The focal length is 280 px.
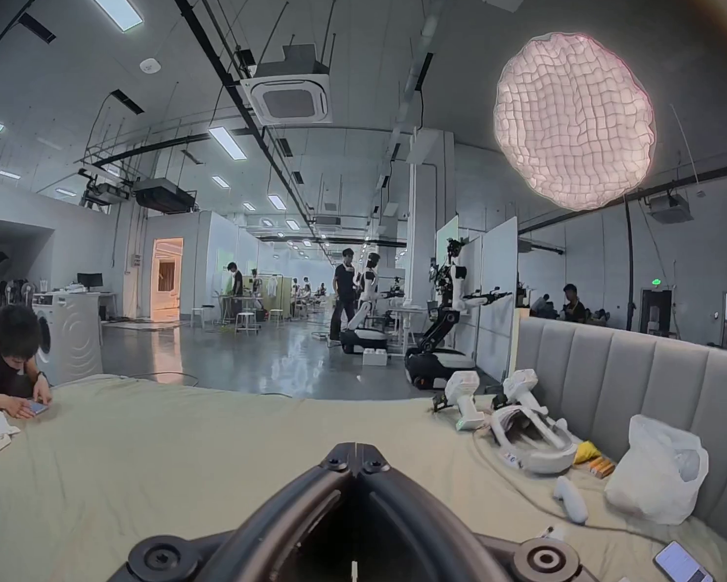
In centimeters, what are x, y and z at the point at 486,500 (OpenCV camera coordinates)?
(25.8, 41.8, 42.0)

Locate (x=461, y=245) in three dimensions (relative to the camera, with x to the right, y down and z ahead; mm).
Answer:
(1007, -482, 2755)

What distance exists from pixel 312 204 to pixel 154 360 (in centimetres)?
617.9

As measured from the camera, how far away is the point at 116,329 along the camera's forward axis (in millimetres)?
4423

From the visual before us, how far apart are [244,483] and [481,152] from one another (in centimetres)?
787.5

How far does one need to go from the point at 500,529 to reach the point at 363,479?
20.00 inches

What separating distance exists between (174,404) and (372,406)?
0.722 metres

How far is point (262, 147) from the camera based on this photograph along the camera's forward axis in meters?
4.473

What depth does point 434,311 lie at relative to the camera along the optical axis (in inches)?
111.46

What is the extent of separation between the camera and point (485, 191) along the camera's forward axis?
6648 millimetres

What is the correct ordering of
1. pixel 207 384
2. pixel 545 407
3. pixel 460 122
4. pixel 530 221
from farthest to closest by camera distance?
pixel 530 221 > pixel 460 122 > pixel 207 384 > pixel 545 407

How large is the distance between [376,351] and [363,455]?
11.561 feet

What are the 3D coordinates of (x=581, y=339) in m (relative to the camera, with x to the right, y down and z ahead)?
(0.683, 0.130, 0.686)

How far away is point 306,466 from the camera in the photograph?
0.544 meters

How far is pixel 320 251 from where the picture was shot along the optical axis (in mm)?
7129

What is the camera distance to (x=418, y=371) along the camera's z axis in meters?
2.568

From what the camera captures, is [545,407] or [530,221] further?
[530,221]

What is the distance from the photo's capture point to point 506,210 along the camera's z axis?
6755mm

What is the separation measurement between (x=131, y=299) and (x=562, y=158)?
820.9cm

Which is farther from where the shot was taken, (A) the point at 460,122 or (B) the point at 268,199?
(B) the point at 268,199

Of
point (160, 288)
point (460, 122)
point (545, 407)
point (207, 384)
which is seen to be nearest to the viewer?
point (545, 407)

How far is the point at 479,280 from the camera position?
3.444 meters

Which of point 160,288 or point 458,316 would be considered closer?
point 458,316
